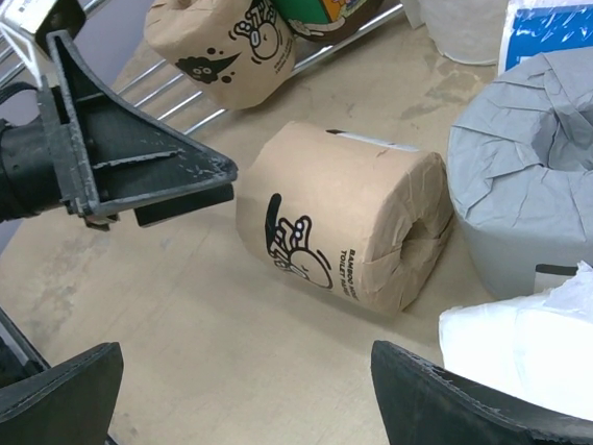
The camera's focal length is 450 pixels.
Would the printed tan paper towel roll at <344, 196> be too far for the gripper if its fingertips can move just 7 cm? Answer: yes
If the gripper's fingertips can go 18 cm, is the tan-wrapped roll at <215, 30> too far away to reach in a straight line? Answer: yes
